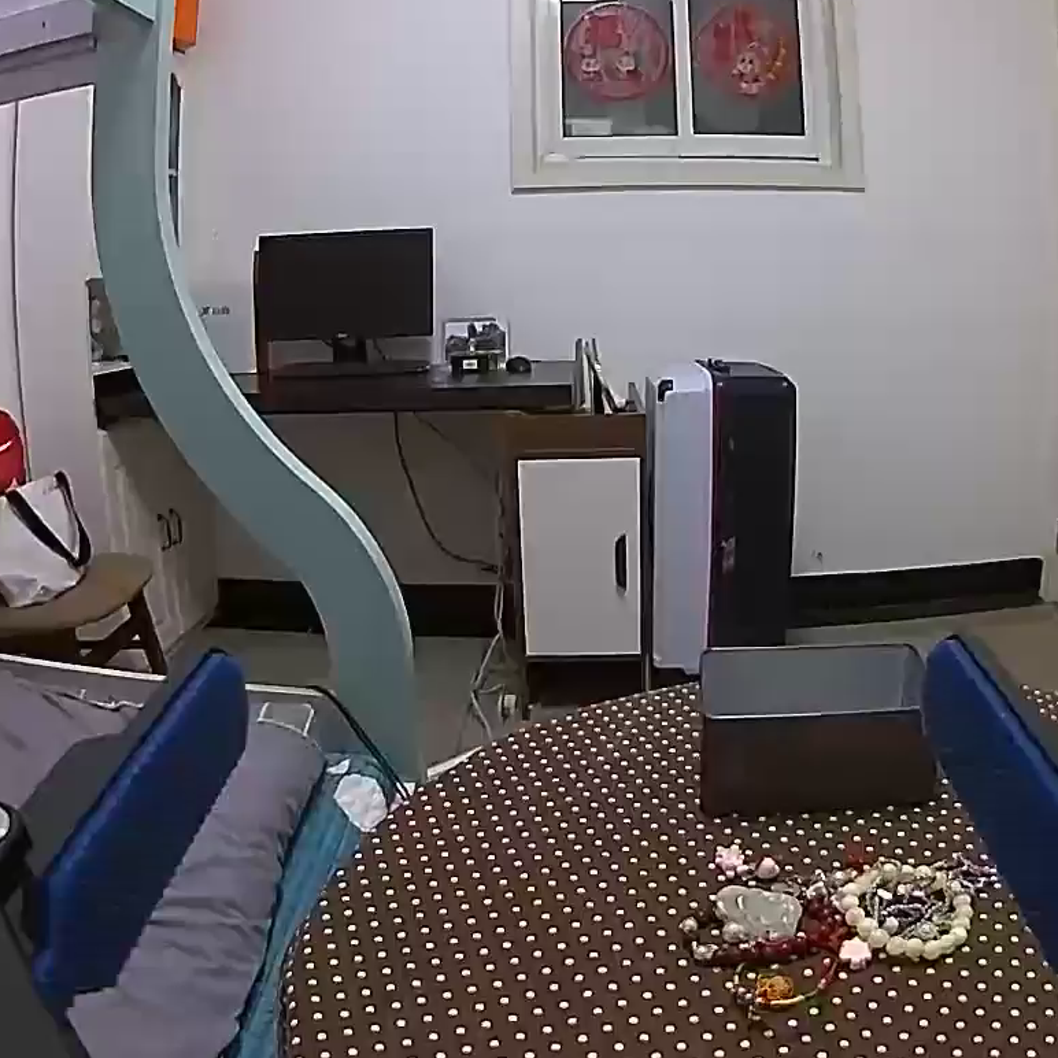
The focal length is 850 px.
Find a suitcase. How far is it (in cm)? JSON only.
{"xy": [720, 422], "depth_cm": 186.0}
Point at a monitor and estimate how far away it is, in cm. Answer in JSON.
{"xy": [355, 287], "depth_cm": 223.5}
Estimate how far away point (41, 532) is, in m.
1.46
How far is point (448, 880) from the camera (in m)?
0.39
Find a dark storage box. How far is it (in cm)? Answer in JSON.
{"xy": [803, 732], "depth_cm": 42.9}
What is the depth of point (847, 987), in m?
0.29
